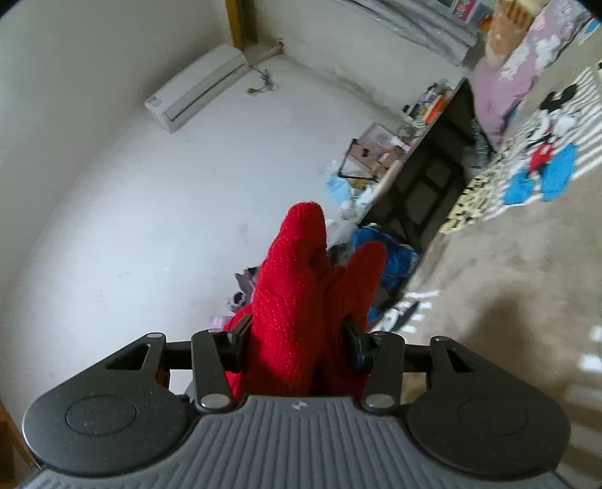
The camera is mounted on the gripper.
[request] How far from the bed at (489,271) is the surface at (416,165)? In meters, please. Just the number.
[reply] 1.56
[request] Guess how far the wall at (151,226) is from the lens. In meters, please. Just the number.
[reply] 1.60
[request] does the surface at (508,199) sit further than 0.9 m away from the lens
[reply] nope
